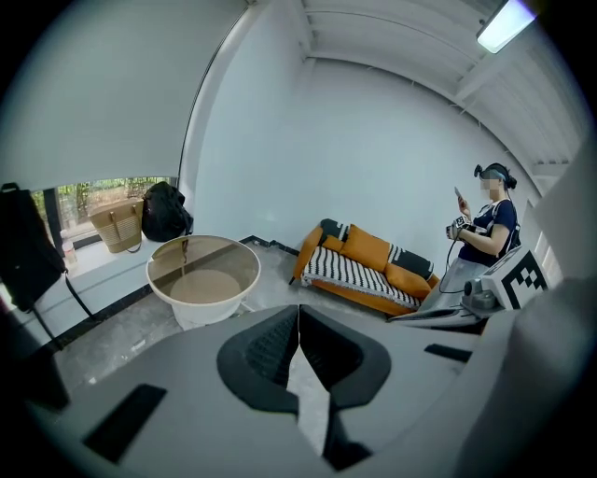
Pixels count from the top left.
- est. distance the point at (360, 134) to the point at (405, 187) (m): 0.81
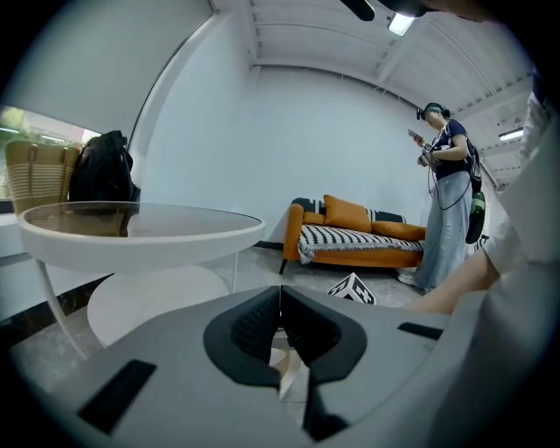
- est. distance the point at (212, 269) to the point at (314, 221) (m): 1.02
